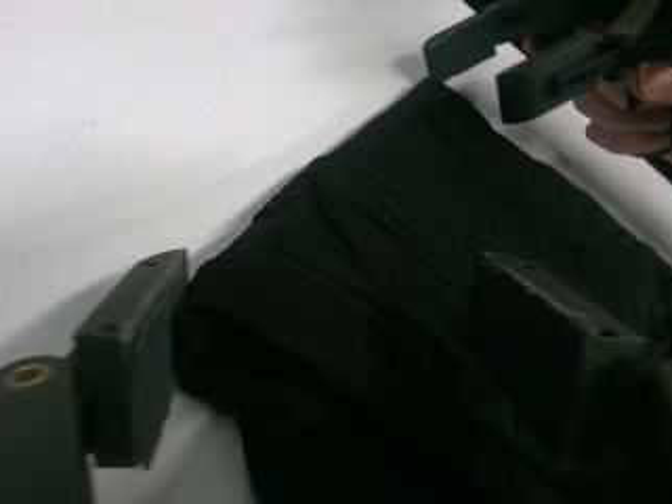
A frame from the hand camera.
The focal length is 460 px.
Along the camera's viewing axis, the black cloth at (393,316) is 0.123 metres out.
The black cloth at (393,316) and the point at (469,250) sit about 0.069 metres from each other.
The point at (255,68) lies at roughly 0.182 metres from the camera.
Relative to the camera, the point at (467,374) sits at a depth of 0.115 metres.
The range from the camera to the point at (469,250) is 0.180 metres.
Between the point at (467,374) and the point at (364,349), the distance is 0.029 metres.
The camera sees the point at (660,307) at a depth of 0.235 metres.
